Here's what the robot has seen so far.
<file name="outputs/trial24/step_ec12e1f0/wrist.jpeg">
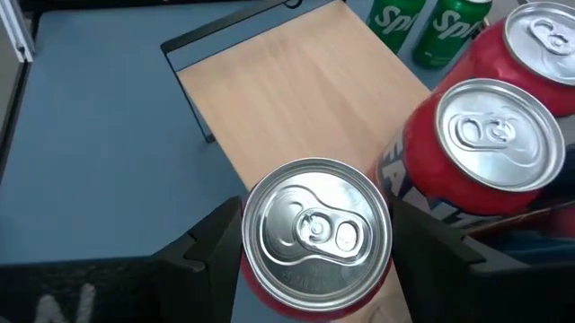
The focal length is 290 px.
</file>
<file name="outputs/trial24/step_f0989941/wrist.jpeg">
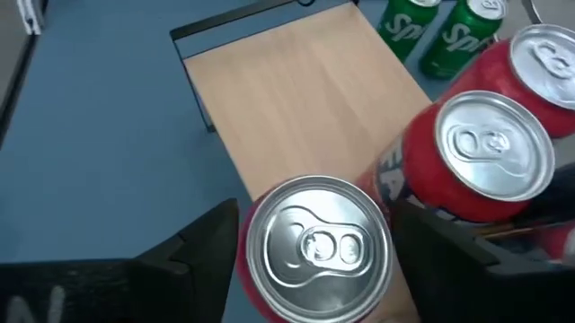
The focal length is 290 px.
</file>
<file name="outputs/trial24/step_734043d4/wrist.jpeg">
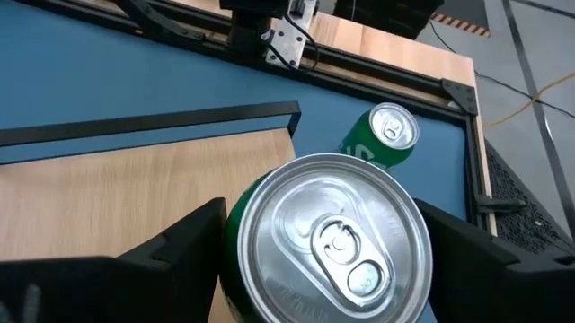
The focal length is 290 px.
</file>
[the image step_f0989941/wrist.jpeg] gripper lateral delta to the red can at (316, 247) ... Left 0.2 cm.
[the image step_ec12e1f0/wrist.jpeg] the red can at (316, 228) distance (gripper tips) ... 1.3 cm.
